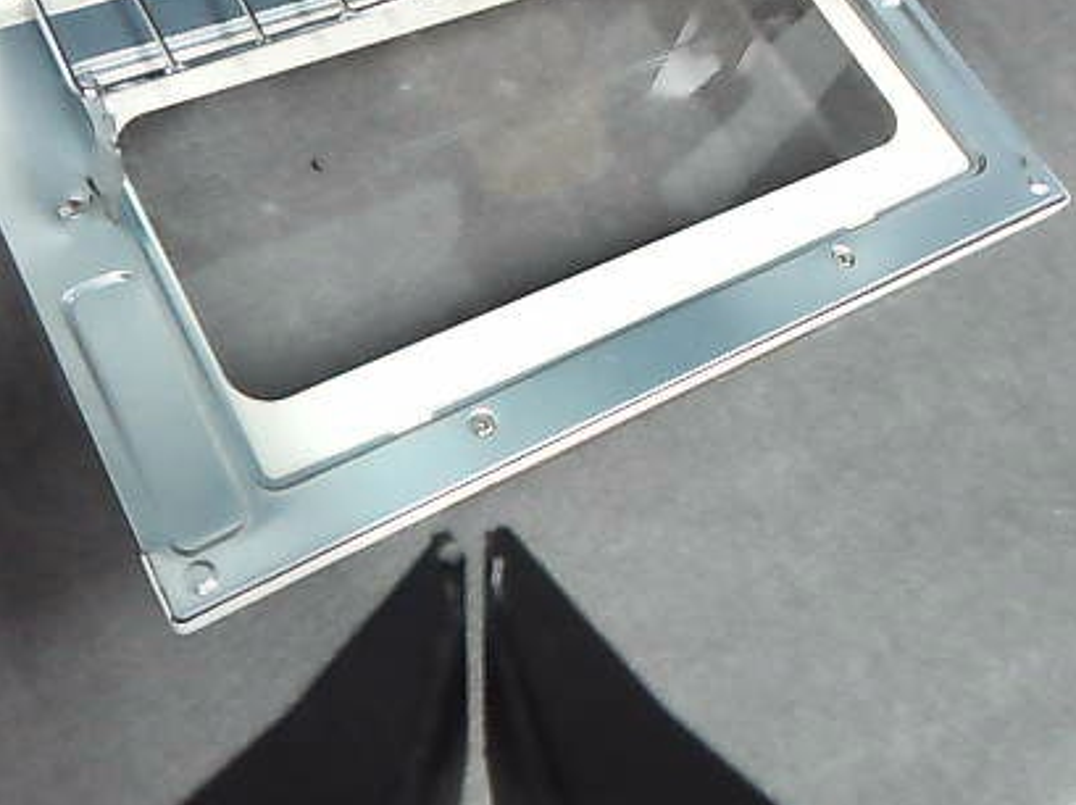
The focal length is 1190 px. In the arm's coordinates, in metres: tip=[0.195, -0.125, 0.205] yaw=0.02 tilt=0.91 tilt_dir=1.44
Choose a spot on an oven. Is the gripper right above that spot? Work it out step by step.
Oven: at (401, 159)
Going straight down, the gripper lands at: (337, 782)
Offset right in the image ≈ 0.008 m
Offset up in the image ≈ 0.178 m
Image right, in the arm's axes = (cos(yaw), sin(yaw)) = (cos(0.02), sin(0.02)) = (1.000, 0.020)
Image up, in the arm's axes = (-sin(yaw), cos(yaw)) = (-0.020, 1.000)
Move = offset right × image right + offset up × image up = 0.008 × (1.000, 0.020) + 0.178 × (-0.020, 1.000) = (0.004, 0.178) m
Goal = tip + move = (0.195, -0.125) + (0.004, 0.178) = (0.199, 0.053) m
Distance to move = √(0.004² + 0.178²) = 0.178 m
Lined up (within 0.02 m)? 0.178 ≥ 0.02, so no
